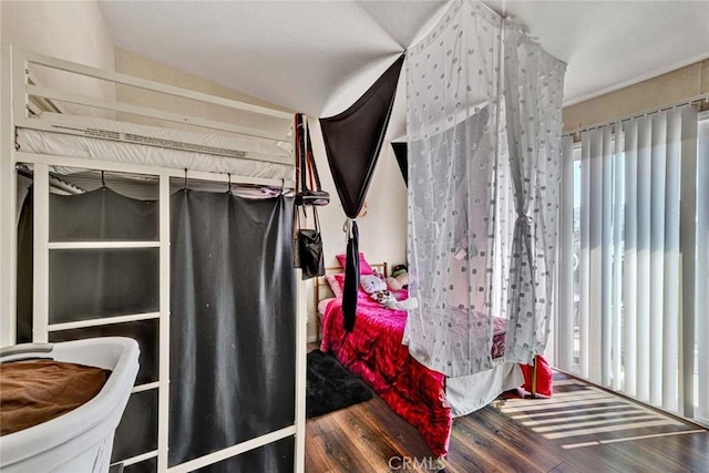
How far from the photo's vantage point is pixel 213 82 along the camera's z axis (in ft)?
9.17

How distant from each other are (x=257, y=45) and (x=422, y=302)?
2214 mm

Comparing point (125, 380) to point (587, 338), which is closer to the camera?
point (125, 380)

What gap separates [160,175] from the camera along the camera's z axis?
3.78 ft

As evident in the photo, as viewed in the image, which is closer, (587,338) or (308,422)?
(308,422)

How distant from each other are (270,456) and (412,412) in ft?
3.30

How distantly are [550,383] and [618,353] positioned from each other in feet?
2.07

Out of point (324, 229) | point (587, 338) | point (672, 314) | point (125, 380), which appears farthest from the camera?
point (324, 229)

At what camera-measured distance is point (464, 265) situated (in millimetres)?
1645

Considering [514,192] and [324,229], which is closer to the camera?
[514,192]

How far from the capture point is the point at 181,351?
4.08 feet

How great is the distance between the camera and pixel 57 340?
105 cm

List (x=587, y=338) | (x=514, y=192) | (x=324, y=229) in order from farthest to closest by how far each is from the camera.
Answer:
(x=324, y=229), (x=587, y=338), (x=514, y=192)

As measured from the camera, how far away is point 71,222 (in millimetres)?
1083

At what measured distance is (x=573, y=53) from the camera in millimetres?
1976

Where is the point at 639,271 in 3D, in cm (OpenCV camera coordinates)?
(226, 28, 225)

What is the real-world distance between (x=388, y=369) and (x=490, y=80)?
2.14m

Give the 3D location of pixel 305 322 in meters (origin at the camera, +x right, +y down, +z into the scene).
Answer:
(-0.26, 0.46, 1.52)

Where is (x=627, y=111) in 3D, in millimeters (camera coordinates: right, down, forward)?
(2301, -1055, 2393)

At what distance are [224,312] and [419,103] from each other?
5.52 feet

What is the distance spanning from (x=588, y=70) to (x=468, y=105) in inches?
54.8

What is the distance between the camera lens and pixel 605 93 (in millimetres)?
2514

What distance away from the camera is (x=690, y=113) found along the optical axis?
204 cm
